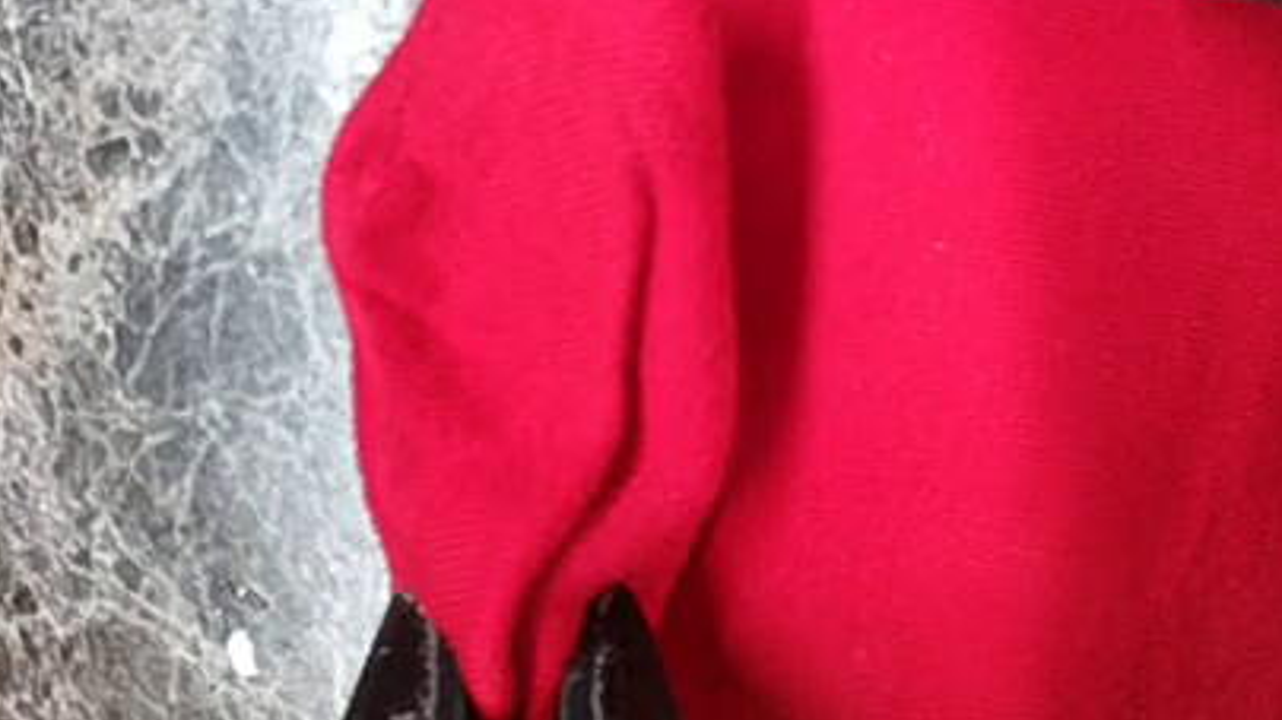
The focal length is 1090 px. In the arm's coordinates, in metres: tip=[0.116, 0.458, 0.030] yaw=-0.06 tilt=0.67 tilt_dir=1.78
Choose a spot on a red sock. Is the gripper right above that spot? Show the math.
Red sock: at (1026, 360)
Going straight down, the gripper lands at: (518, 652)
Error right in the image: about 0.041 m
Error up in the image: about 0.021 m
Image right, in the arm's axes = (cos(yaw), sin(yaw)) = (cos(-0.06), sin(-0.06)) = (0.998, -0.060)
Image up, in the arm's axes = (-sin(yaw), cos(yaw)) = (0.060, 0.998)
Move = error right * image right + error up * image up = 0.041 * (0.998, -0.060) + 0.021 * (0.060, 0.998) = (0.042, 0.018) m
Target = tip + move = (0.116, 0.458) + (0.042, 0.018) = (0.158, 0.476) m
Distance to move = sqrt(0.042^2 + 0.018^2) = 0.046 m
Lined up (within 0.02 m)? 0.046 >= 0.02, so no
